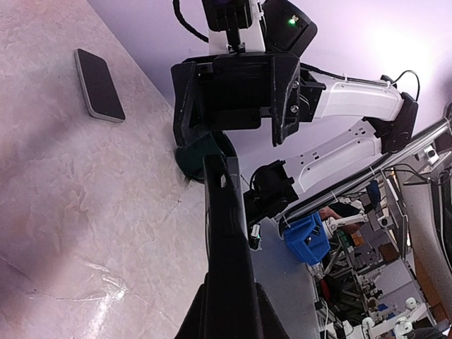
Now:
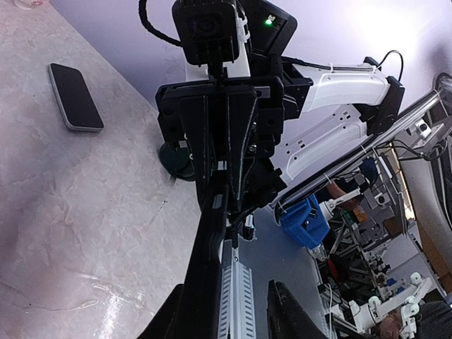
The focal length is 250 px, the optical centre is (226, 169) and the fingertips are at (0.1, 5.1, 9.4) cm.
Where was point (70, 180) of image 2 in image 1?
[88, 166]
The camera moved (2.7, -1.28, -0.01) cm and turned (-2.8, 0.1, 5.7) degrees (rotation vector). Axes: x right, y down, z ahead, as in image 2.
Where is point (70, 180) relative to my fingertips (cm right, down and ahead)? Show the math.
Same point in image 1: (88, 166)
Lens distortion: too large to triangulate
Depth ≈ 26.1 cm
Right of the camera ≈ -18.9 cm
Down from the camera ≈ 1.3 cm
From the fingertips = (right, down, depth) - fingertips = (-18.9, 1.3, 26.1) - (0.1, 5.1, 9.4) = (-19.0, -3.8, 16.7) cm
Between the fingers? no
